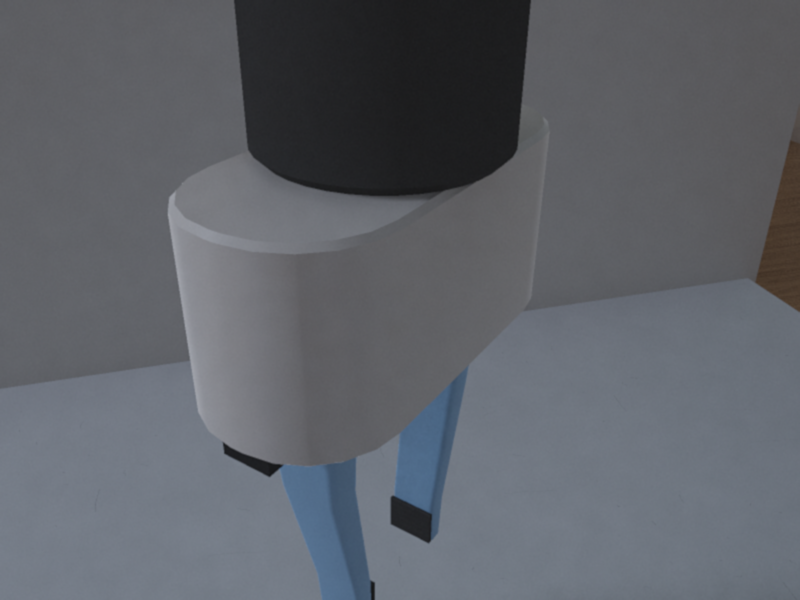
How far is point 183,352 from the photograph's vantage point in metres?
0.75

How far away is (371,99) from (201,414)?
0.09 metres

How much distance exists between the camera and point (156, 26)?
2.011ft

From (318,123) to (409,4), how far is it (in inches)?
1.26

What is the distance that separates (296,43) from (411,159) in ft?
0.11

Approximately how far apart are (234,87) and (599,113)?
35.2cm

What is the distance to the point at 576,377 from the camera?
0.73 m

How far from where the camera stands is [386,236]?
0.16 metres

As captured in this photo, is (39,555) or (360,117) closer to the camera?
(360,117)

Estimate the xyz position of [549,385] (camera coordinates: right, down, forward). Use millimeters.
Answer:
(140, 80, 721)

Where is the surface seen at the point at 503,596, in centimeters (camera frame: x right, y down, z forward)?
(6.8, 19.6, 50.9)

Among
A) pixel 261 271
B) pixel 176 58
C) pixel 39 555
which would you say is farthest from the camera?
pixel 176 58

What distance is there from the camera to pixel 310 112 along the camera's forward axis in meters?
0.17

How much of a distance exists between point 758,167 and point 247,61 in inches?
31.35

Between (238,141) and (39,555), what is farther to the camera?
(238,141)

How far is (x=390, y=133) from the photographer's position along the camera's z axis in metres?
0.17

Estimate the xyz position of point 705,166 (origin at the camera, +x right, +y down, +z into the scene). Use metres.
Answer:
(0.326, -0.142, 0.823)

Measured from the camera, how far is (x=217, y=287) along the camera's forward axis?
165 mm

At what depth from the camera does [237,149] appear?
676 mm

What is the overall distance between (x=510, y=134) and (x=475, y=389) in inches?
21.46

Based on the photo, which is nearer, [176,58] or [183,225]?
[183,225]

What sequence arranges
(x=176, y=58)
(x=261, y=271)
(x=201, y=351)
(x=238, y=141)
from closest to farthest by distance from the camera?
1. (x=261, y=271)
2. (x=201, y=351)
3. (x=176, y=58)
4. (x=238, y=141)

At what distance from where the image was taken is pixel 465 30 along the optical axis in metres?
0.16
